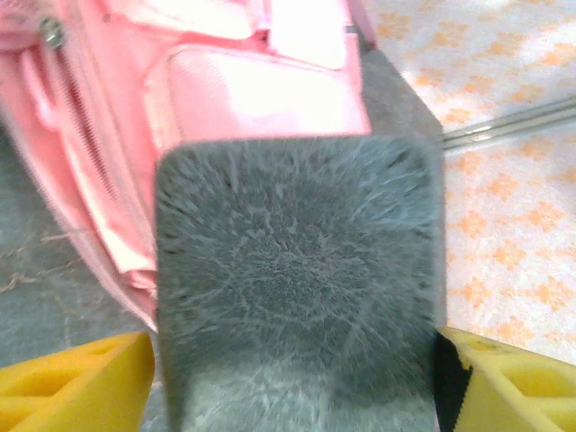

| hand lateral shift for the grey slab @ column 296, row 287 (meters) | right 0.002 |
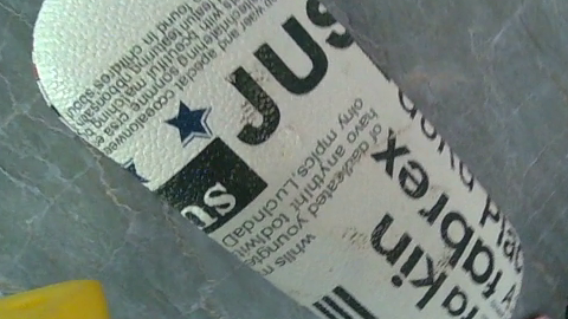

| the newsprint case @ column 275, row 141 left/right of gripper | left |
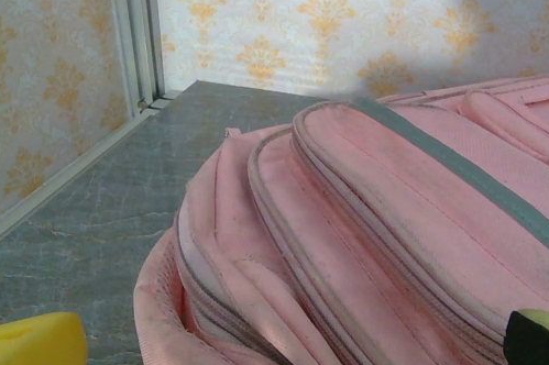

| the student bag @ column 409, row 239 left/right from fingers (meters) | right 0.046 |
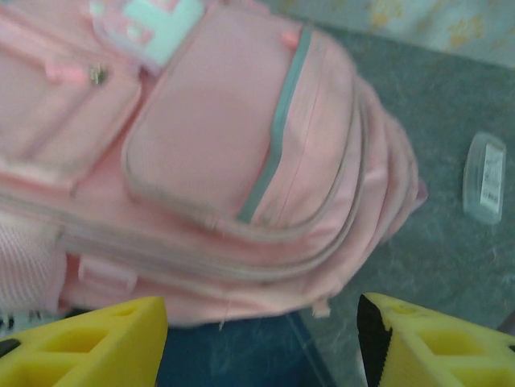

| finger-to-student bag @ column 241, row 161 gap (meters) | 0.146 |
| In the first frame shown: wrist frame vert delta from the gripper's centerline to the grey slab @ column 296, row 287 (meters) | up 0.022 |
